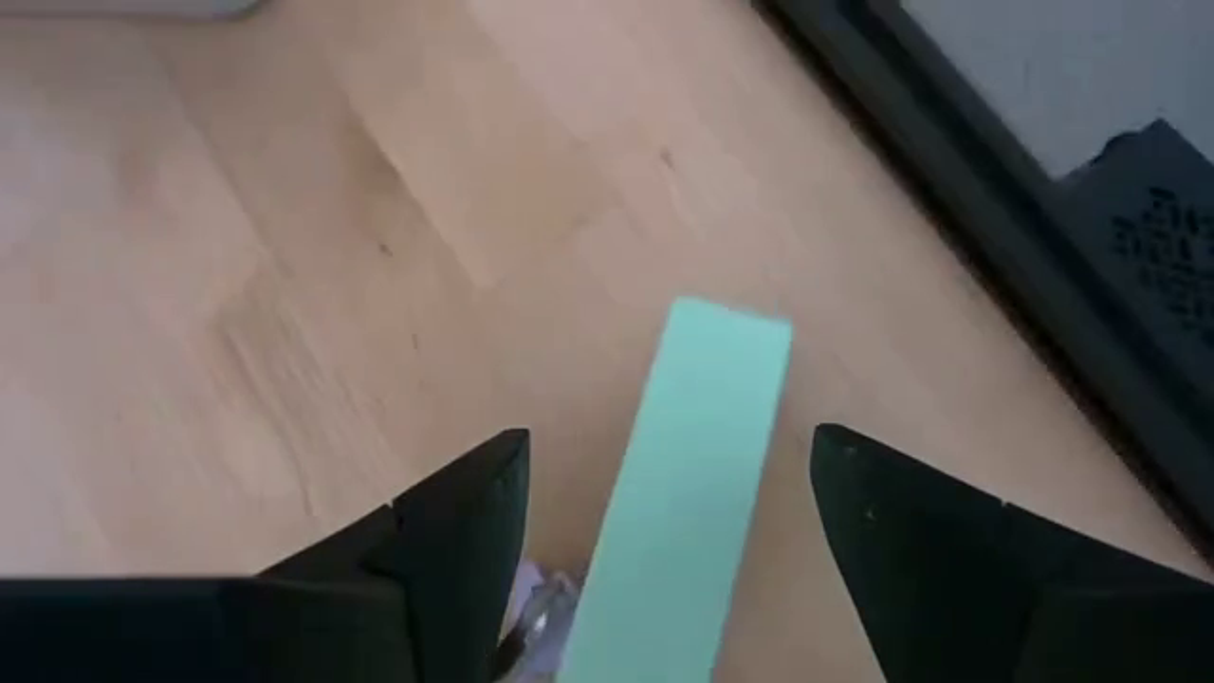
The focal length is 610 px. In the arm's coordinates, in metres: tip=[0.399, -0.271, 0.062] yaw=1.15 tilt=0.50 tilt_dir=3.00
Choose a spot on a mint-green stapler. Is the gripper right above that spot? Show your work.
Mint-green stapler: pixel (685, 496)
Going straight down, the gripper lands at: (674, 445)
Error right in the image ≈ 0.002 m
Error up in the image ≈ -0.010 m
Image right, in the arm's axes = (cos(yaw), sin(yaw)) = (cos(1.15), sin(1.15)) = (0.408, 0.913)
Image up, in the arm's axes = (-sin(yaw), cos(yaw)) = (-0.913, 0.408)
Move = error right * image right + error up * image up = 0.002 * (0.408, 0.913) + (-0.010) * (-0.913, 0.408) = (0.010, -0.002) m
Goal = tip + move = (0.399, -0.271) + (0.010, -0.002) = (0.409, -0.273) m
Distance to move = sqrt(0.010^2 + (-0.002)^2) = 0.010 m
Lined up (within 0.02 m)? 0.010 < 0.02, so yes
